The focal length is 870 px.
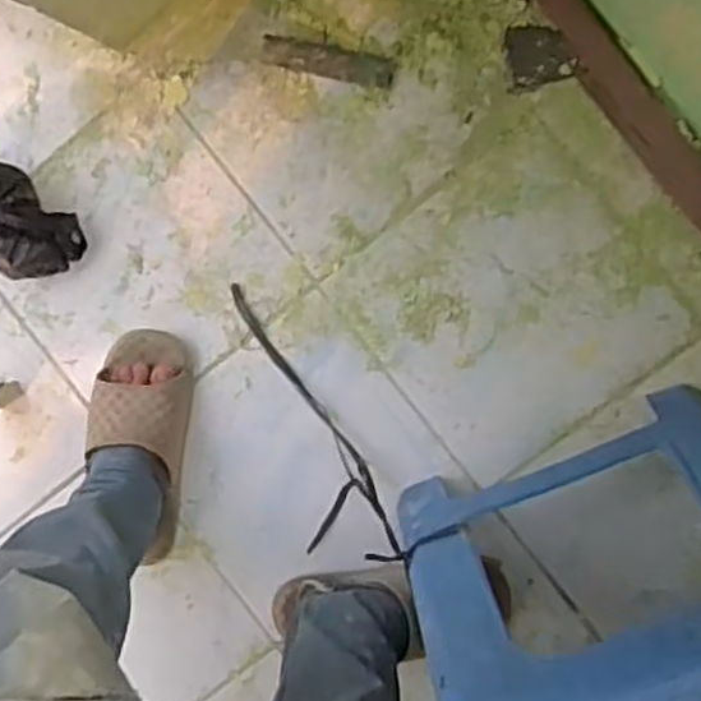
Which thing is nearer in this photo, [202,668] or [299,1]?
[299,1]

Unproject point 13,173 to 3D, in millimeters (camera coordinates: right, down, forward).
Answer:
(-367, -193, 931)

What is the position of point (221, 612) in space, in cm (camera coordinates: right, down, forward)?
(-14.9, 30.1, 101.9)

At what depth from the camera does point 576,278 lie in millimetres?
942

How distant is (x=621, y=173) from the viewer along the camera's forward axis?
92.0 cm

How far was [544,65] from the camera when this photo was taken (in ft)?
2.981

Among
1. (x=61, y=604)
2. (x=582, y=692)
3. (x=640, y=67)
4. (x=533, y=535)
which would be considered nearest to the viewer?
(x=582, y=692)

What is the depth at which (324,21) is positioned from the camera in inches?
36.53

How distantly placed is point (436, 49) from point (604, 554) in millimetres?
575

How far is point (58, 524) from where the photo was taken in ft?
2.784

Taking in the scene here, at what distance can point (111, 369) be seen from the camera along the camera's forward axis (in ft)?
3.174

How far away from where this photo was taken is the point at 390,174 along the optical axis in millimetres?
939

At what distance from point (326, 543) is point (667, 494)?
0.371m

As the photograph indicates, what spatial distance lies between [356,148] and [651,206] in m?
0.321

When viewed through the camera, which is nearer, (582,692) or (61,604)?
(582,692)

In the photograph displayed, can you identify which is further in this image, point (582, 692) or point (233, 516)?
point (233, 516)

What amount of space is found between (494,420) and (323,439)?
0.189m

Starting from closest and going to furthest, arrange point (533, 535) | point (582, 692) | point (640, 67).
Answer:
point (582, 692)
point (640, 67)
point (533, 535)

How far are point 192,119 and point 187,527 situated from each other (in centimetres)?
46.4

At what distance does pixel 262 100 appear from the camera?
0.939m

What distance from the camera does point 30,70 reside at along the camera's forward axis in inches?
37.92

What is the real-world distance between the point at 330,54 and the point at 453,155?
0.569ft

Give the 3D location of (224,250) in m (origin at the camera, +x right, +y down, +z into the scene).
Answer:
(-0.141, -0.111, 0.963)
